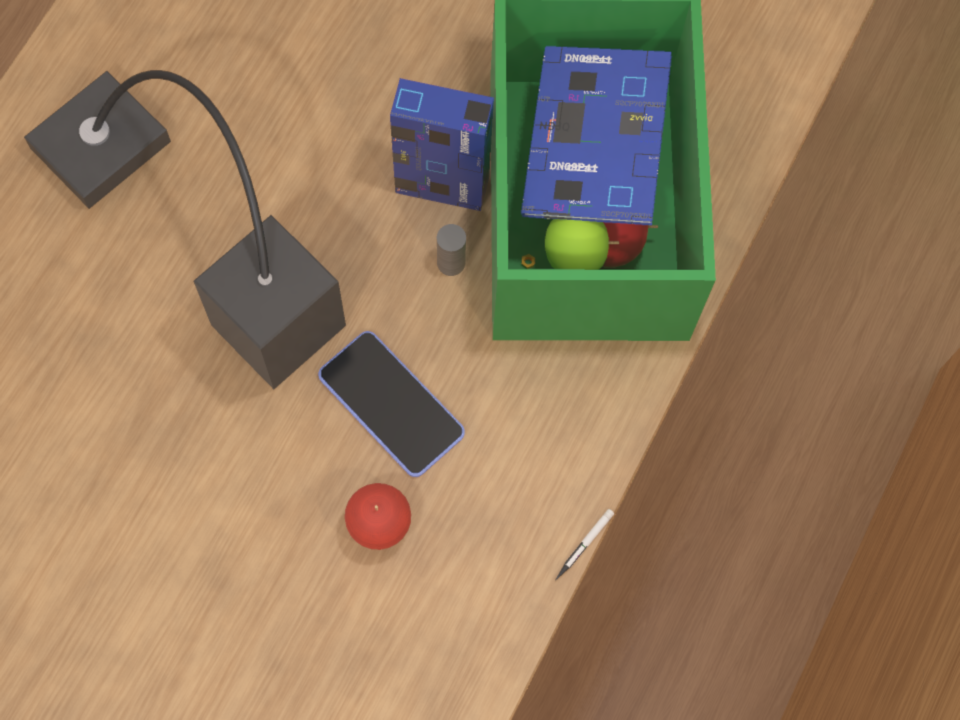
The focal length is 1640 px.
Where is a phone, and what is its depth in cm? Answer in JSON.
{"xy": [391, 404], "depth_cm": 162.8}
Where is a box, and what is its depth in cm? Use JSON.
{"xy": [441, 143], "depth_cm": 157.3}
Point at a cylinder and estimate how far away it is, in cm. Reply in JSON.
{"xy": [451, 249], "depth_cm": 161.8}
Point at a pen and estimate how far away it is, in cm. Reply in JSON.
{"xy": [586, 542], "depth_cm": 158.9}
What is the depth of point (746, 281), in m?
2.693
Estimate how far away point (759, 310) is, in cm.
267.7
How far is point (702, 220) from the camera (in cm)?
152.1
